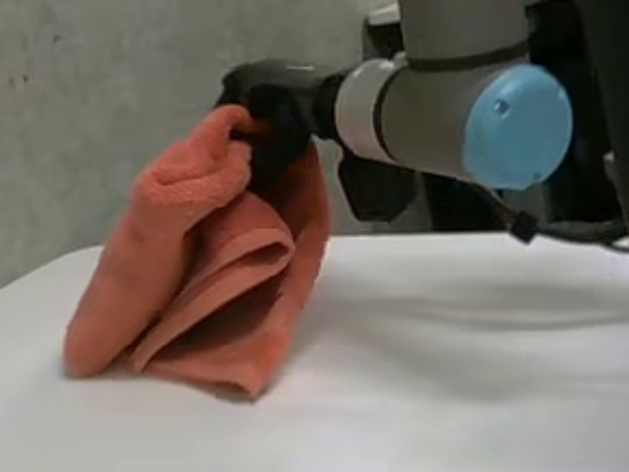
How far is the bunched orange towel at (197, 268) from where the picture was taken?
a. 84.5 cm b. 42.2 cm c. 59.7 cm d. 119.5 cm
c. 59.7 cm

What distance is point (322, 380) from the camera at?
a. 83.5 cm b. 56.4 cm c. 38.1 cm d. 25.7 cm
b. 56.4 cm

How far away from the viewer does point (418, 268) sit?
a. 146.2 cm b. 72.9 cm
b. 72.9 cm

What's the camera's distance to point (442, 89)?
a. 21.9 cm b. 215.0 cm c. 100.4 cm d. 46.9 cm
d. 46.9 cm

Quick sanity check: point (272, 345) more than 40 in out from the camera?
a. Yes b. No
b. No

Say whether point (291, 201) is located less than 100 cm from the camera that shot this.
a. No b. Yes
b. Yes

